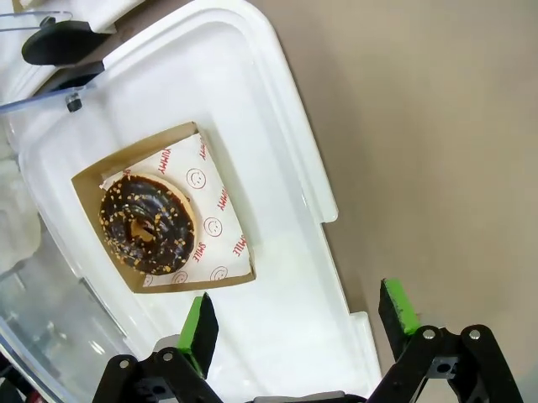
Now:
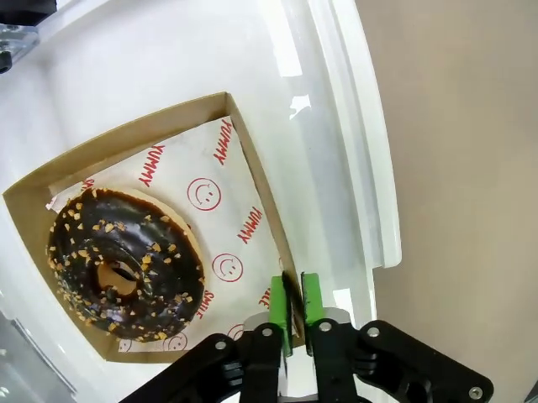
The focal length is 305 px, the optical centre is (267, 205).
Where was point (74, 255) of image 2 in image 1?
[116, 215]
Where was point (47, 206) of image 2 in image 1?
[100, 186]
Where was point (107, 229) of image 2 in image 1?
[135, 198]
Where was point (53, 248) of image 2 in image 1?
[103, 211]
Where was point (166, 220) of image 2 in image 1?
[169, 193]
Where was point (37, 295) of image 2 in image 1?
[92, 253]
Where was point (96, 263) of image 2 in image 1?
[129, 220]
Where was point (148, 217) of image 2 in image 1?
[159, 192]
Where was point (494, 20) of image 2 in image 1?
[408, 20]
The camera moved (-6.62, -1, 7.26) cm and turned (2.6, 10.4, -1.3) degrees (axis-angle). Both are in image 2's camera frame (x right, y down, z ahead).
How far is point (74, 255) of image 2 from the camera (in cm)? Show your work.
Same point in image 1: (116, 215)
Lens distortion: too large to triangulate
Depth by eye ≈ 13.7 cm
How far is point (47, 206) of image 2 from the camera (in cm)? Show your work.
Same point in image 1: (100, 186)
Lens distortion: too large to triangulate
Depth by eye ≈ 15.2 cm
